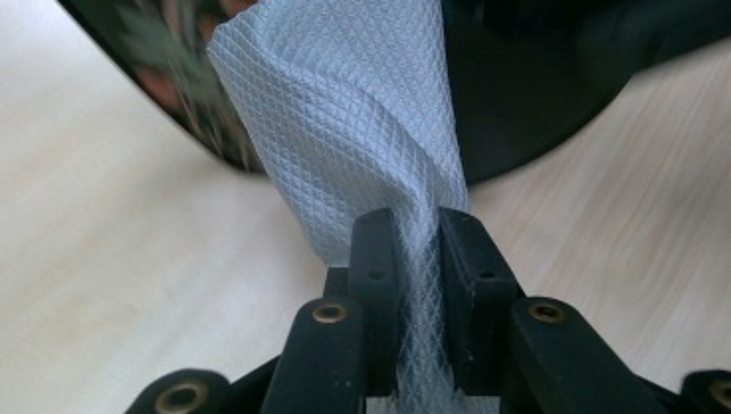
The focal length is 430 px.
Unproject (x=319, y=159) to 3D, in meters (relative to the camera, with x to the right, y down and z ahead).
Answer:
(-0.011, -0.011, 0.102)

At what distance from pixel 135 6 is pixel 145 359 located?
12.7 cm

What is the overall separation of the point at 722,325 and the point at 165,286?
0.832ft

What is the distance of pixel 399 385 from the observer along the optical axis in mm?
86

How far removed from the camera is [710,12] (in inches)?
4.69

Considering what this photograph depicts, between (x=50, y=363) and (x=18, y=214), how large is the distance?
68 mm

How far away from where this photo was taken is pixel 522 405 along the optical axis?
0.068 meters

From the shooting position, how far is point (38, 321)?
17.0cm

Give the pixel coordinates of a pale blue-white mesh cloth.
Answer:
(369, 129)

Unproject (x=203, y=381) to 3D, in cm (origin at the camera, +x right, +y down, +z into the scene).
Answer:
(-2.3, 2.5, 6.1)

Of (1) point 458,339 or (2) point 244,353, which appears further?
(2) point 244,353

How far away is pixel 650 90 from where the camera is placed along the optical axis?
256 mm

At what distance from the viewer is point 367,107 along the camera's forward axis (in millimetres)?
99

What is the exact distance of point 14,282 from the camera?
0.176 m

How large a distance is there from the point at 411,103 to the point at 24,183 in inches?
7.28

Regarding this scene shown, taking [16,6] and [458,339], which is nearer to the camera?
[458,339]

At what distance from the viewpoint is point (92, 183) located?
19.6 cm

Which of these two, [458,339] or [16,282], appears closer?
[458,339]
